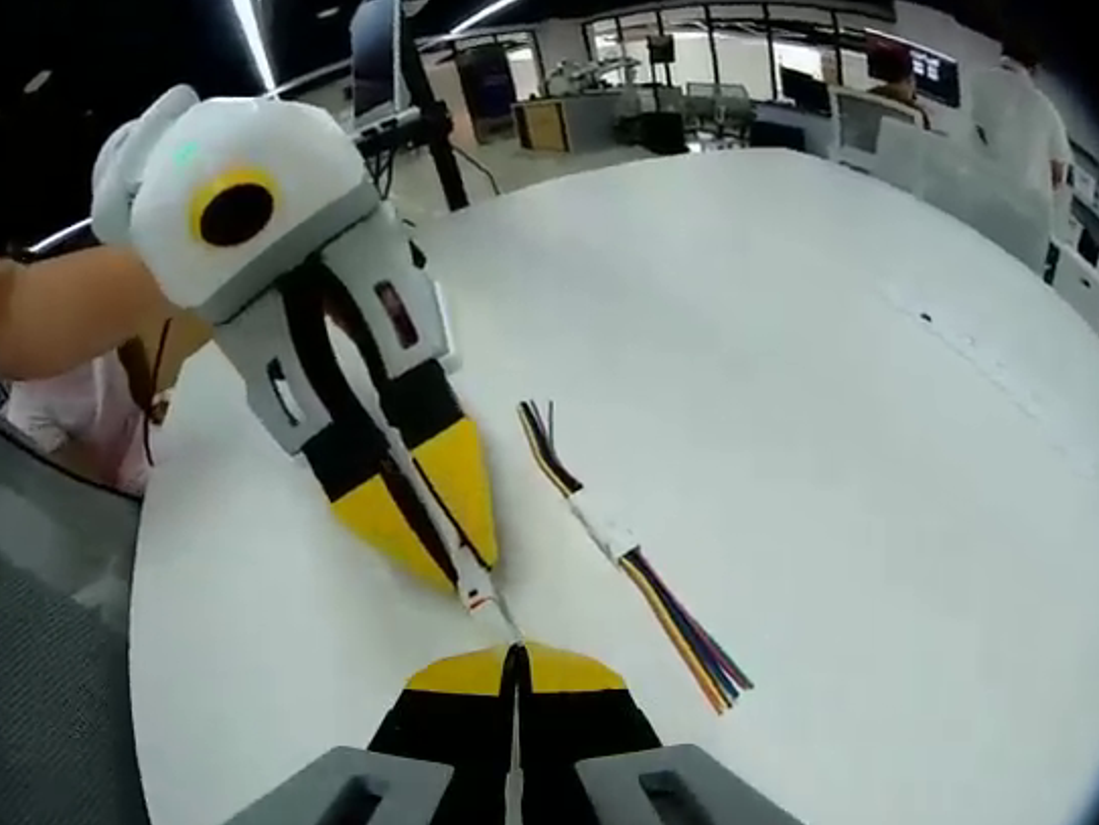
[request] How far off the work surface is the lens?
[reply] 15 cm
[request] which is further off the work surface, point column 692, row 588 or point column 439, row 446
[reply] Point column 439, row 446
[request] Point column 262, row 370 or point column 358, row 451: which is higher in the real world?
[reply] Point column 262, row 370
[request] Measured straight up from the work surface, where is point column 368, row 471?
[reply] 5 cm
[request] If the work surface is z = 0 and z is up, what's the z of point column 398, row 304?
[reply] 9 cm
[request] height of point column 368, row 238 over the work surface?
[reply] 11 cm
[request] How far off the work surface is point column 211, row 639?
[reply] 0 cm
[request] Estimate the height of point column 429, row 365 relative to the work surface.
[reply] 7 cm
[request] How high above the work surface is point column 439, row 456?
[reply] 5 cm
